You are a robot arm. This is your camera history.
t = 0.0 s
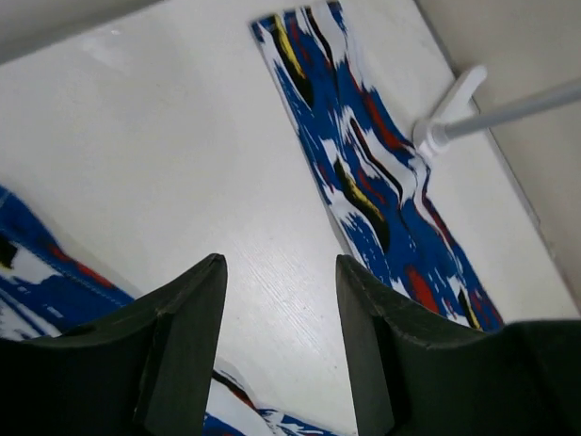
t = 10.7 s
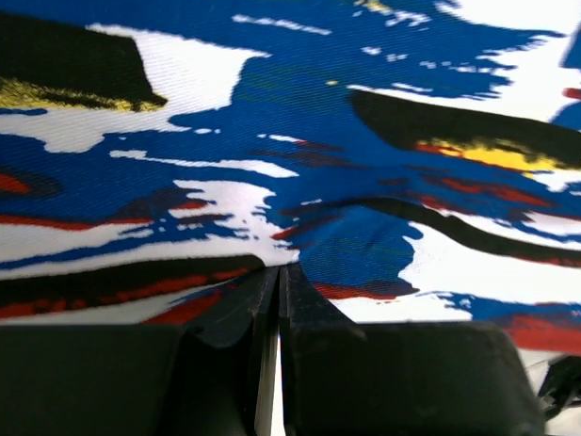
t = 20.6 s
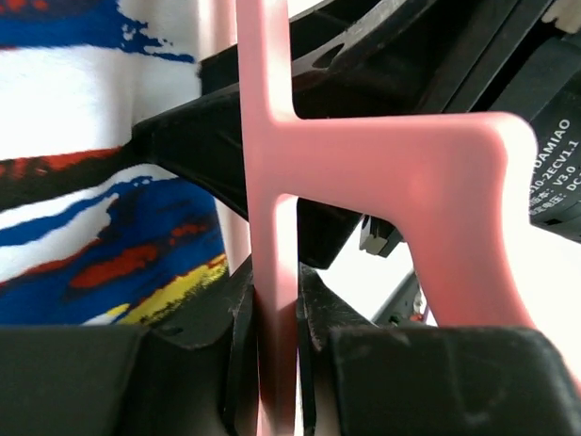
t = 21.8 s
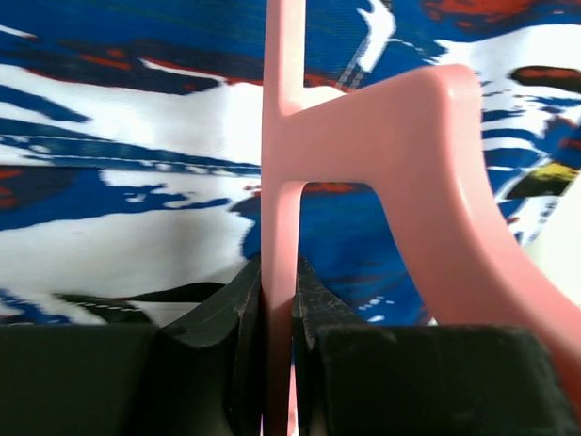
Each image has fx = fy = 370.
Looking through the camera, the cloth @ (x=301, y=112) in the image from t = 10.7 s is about 12.7 centimeters away.
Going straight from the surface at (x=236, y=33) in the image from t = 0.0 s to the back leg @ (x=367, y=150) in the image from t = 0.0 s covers 22.5 centimeters.
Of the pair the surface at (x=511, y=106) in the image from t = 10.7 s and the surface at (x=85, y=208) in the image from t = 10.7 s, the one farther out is the surface at (x=511, y=106) in the image from t = 10.7 s.
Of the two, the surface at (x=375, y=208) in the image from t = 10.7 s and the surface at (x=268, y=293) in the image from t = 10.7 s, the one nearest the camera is the surface at (x=268, y=293) in the image from t = 10.7 s.
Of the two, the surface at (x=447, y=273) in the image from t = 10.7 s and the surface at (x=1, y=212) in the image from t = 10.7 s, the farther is the surface at (x=447, y=273) in the image from t = 10.7 s.
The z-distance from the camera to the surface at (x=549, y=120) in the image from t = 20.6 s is 9.7 centimeters.
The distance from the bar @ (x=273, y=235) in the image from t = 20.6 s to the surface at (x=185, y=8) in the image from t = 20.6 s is 11.6 centimeters.
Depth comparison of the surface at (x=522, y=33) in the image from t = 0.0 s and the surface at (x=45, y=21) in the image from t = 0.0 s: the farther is the surface at (x=522, y=33) in the image from t = 0.0 s.
